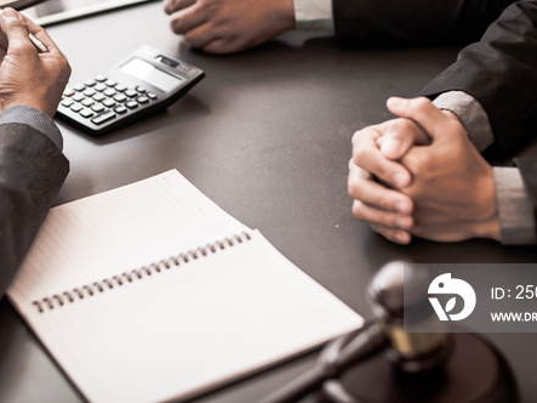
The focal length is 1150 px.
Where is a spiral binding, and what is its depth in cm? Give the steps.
Pixel: (137, 273)
Edges: (35, 307), (249, 234)
Size in pixels = sqrt((249 - 35)^2 + (307 - 234)^2) = 226 px
True size: about 14.5 cm
Distance = focal length * true size / size in pixels = 1150 * 14.5 / 226 = 73.8 cm
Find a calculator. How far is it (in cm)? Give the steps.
Pixel: (127, 91)
Edges: (61, 117), (195, 67)
Size in pixels = sqrt((195 - 61)^2 + (117 - 67)^2) = 143 px
True size: about 11.8 cm
Distance = focal length * true size / size in pixels = 1150 * 11.8 / 143 = 94.9 cm
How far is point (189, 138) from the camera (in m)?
0.900
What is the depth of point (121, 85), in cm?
96.1
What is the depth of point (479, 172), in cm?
79.2
